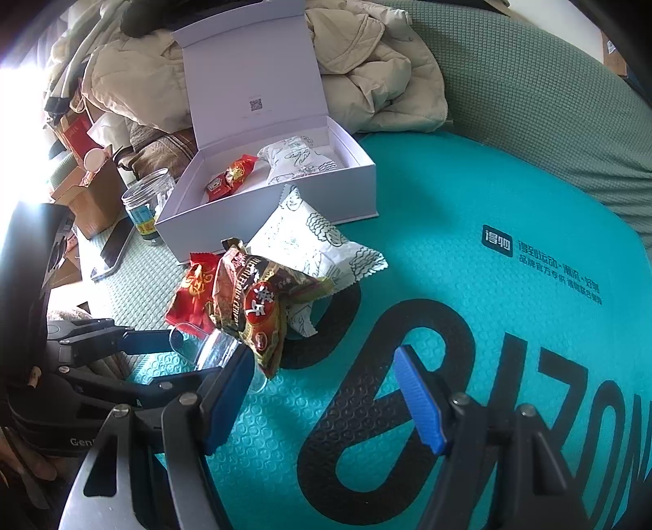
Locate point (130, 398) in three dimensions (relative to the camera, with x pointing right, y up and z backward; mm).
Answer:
(-92, -56, -83)

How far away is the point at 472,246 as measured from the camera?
0.217 m

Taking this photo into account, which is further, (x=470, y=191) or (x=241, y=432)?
(x=470, y=191)

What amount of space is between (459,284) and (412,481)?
0.159m

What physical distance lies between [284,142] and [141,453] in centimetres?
35.2

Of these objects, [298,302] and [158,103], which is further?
[158,103]

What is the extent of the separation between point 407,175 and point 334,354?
257 mm

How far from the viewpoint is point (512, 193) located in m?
0.268

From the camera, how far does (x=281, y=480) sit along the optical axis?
0.120 meters

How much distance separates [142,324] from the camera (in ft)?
0.681

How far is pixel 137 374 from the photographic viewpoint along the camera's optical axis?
6.70 inches

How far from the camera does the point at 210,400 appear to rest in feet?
0.243

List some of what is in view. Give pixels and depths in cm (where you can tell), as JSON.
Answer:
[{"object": "phone", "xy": [116, 247], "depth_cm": 29.5}, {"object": "packets", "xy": [261, 302], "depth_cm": 14.8}, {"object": "mat", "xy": [489, 196], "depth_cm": 26.6}, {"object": "beige jacket", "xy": [367, 69], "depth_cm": 32.8}, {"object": "white box", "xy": [224, 226], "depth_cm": 22.4}, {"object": "clear clip", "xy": [208, 351]}]

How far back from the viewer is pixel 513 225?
9.07 inches

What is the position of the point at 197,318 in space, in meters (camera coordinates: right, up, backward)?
(-0.101, -0.029, -0.181)

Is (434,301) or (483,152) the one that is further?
(483,152)

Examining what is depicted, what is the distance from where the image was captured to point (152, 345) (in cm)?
15.7

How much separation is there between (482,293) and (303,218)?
16.2cm
